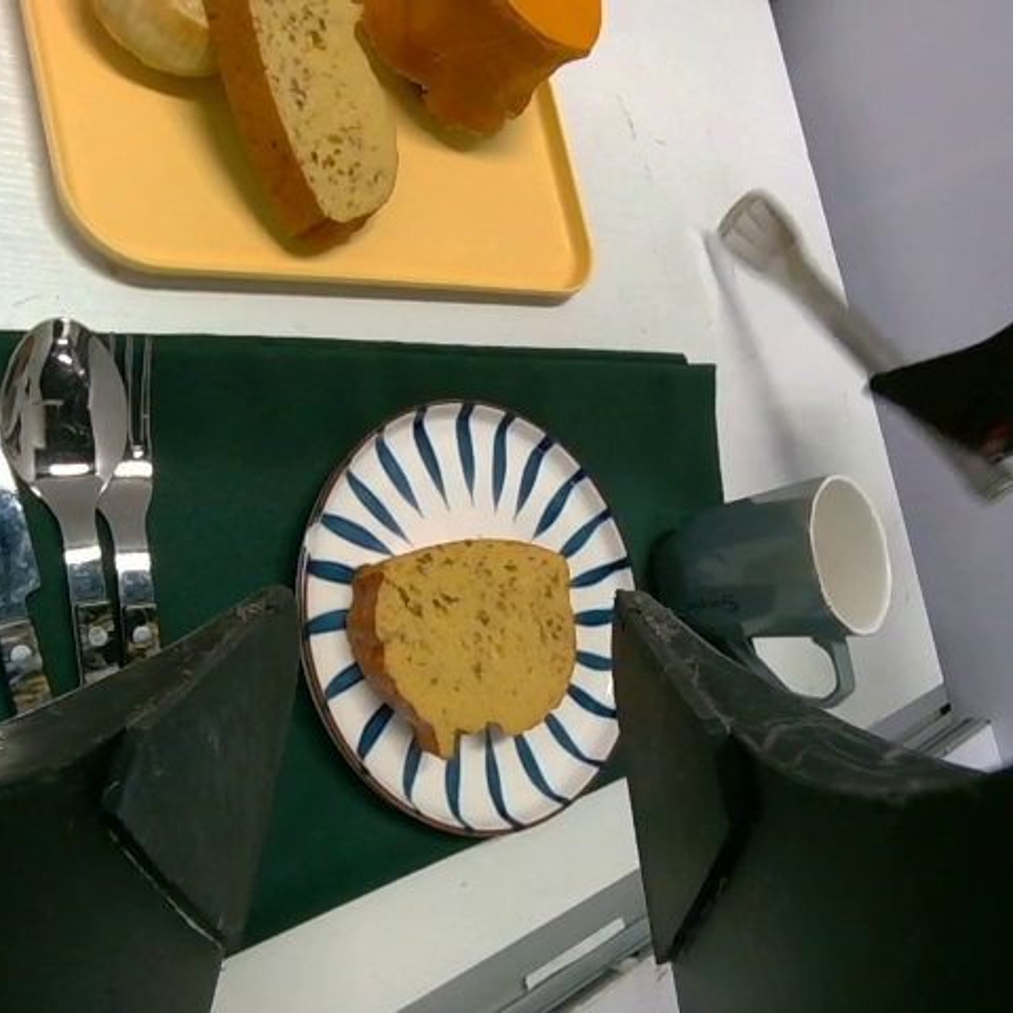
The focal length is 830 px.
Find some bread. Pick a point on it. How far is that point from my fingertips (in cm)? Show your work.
Where the fingertips would meet: pixel (452, 608), depth ~ 14.9 cm
Bread: pixel (459, 623), depth ~ 36.1 cm
Forward = object depth - fingertip depth = 36.1 - 14.9 = 21.2 cm
Right of the fingertips ~ -0.5 cm
Down from the fingertips ~ 3.1 cm
Straight-line distance = sqrt(forward**2 + right**2 + down**2) = sqrt(21.2**2 + (-0.5)**2 + 3.1**2) = 21.4 cm
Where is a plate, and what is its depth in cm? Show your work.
Pixel: (452, 469)
Opposite edges: (440, 827), (482, 403)
Size in pixels = sqrt((482 - 440)**2 + (827 - 403)**2) = 426 px
True size ~ 20.0 cm
Depth = focal length * true size / size in pixels = 830 * 20.0 / 426 = 39.0 cm
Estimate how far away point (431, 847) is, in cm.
36.6
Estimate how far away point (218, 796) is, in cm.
10.4
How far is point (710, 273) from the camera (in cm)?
61.8
